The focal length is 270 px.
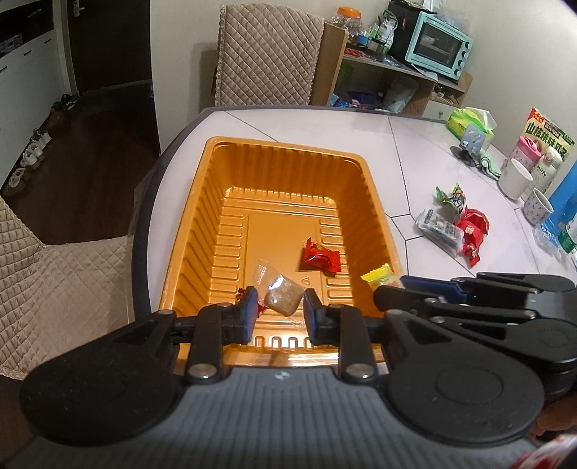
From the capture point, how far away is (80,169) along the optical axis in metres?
1.378

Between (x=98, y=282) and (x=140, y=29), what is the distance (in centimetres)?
245.0

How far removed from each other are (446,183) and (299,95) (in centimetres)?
85.9

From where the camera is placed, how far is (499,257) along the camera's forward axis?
0.379m

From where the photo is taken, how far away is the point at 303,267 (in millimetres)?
309

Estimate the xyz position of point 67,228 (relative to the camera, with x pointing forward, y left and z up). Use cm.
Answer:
(110.3, 114.7, -0.2)

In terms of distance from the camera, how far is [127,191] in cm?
132.0

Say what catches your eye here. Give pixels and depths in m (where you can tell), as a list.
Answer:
- tissue pack (469,123)
- orange plastic tray (281,148): 0.343 m
- yellow-green wrapped snack (379,276): 0.193 m
- clear wrapper (283,299)
- red wrapped snack (321,258): 0.297 m
- snack box (548,134)

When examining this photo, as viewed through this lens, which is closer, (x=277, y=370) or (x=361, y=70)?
(x=277, y=370)

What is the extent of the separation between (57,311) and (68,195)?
110.5 cm

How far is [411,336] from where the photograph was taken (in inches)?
2.86

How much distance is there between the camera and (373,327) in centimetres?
9.2

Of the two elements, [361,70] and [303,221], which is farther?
[361,70]

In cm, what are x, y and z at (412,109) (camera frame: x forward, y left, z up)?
(125.9, -72.5, 65.3)

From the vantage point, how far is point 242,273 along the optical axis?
0.293 metres

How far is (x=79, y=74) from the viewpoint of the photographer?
187.1 centimetres

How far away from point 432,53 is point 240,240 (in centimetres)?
144.5

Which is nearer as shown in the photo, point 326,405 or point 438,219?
point 326,405
